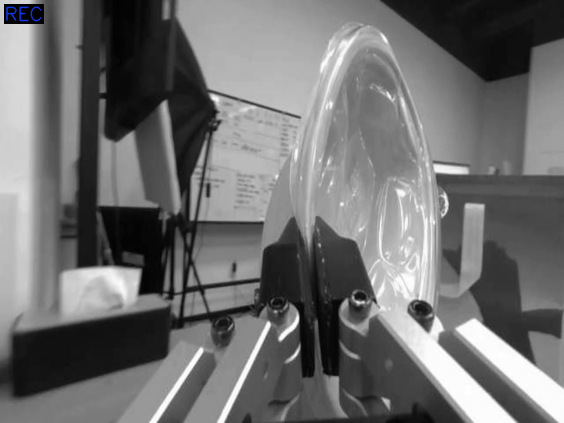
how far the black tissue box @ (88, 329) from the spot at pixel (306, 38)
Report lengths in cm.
Approximately 316 centimeters.
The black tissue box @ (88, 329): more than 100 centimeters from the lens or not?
No.
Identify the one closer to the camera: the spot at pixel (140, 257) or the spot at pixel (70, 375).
The spot at pixel (70, 375).
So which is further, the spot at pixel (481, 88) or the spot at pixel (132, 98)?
The spot at pixel (481, 88).
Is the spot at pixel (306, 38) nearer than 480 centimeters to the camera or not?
Yes.
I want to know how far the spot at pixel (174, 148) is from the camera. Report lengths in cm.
Approximately 116 centimeters.
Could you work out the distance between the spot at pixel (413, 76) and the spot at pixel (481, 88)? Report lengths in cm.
Approximately 237 centimeters.
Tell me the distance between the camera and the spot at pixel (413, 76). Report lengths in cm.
Approximately 422 centimeters.
